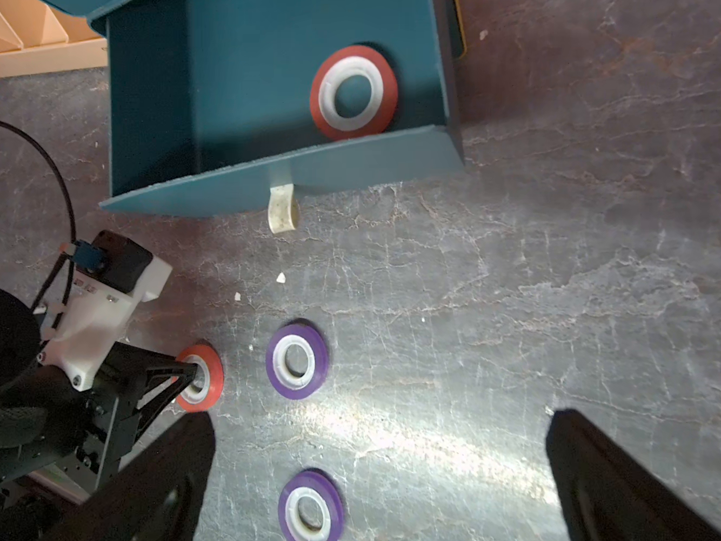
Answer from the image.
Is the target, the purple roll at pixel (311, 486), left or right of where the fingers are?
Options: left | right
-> left
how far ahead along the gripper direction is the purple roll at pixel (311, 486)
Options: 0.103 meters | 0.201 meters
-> 0.103 meters
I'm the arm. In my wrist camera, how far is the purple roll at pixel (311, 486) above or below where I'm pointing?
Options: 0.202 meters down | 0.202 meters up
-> 0.202 meters down
